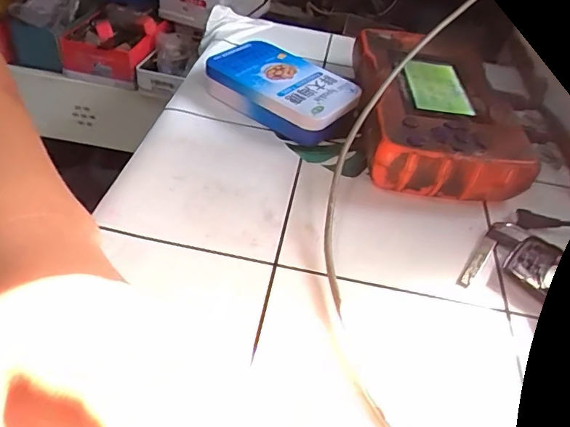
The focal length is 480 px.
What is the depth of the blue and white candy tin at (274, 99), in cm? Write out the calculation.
Opposite edges: (207, 58), (349, 126)
True size ≈ 11.3 cm
Apparent size = √((349 − 207)² + (126 − 58)²) = 157 px
Distance from the camera = focal length × true size / apparent size = 480 × 11.3 / 157 = 34.5 cm
